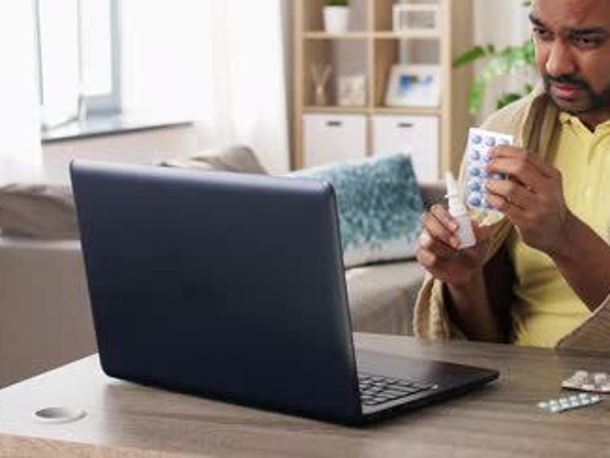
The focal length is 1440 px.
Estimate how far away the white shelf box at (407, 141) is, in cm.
630.9
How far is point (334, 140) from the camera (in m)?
6.422
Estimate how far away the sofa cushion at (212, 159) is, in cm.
450.4
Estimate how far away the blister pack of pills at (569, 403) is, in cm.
146.4
